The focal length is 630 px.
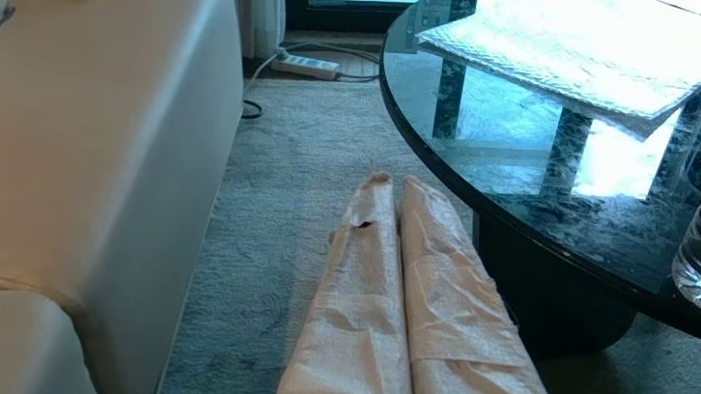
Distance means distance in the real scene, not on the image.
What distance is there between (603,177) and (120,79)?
1.685 ft

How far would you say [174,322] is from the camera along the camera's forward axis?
70.0cm

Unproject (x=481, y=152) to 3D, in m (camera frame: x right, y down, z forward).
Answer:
(0.124, -0.042, 0.601)

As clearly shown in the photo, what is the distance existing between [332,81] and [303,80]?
3.10 inches

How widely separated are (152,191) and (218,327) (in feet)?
1.343

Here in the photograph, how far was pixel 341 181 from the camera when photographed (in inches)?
51.77

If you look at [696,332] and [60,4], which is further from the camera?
[60,4]

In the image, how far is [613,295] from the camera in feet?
1.517

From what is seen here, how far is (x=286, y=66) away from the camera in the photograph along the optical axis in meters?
1.749

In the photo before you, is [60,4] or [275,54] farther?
[275,54]

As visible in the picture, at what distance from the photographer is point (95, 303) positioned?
0.489 metres

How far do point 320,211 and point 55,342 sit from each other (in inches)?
32.06

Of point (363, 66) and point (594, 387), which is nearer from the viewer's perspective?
point (594, 387)

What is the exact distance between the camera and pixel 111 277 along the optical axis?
1.698 ft

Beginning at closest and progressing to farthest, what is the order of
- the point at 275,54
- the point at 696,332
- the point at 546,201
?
the point at 696,332 < the point at 546,201 < the point at 275,54

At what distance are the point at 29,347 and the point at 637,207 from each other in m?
0.486

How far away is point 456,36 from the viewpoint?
822 millimetres

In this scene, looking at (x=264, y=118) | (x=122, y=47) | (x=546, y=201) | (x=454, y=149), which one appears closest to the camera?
(x=546, y=201)

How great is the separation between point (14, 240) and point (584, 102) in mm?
571

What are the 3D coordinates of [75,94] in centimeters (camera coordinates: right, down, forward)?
(-29.3, -10.9, 66.2)

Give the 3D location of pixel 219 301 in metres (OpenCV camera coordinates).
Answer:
(-0.217, 0.174, 1.020)

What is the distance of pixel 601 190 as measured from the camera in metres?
0.550

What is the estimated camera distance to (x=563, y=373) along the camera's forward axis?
925 mm
